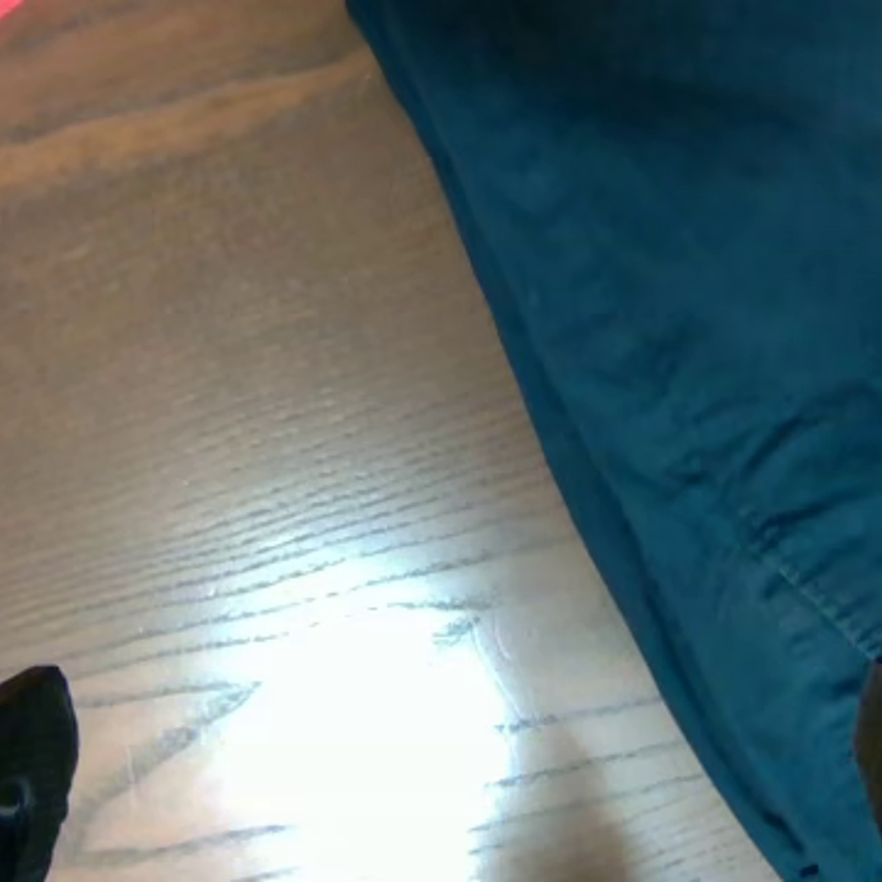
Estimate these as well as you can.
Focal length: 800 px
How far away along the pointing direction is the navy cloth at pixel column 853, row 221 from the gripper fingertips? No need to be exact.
I'd say 18 centimetres.

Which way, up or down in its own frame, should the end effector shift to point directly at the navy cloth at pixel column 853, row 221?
For pointing at the navy cloth at pixel column 853, row 221, the required vertical shift in gripper coordinates is up.

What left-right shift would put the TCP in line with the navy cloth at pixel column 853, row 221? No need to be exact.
12 centimetres to the right to line up with the navy cloth at pixel column 853, row 221.

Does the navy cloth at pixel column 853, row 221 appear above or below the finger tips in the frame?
In the frame, the navy cloth at pixel column 853, row 221 is above the finger tips.

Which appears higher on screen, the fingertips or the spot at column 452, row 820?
In the camera image, the fingertips appear higher than the spot at column 452, row 820.

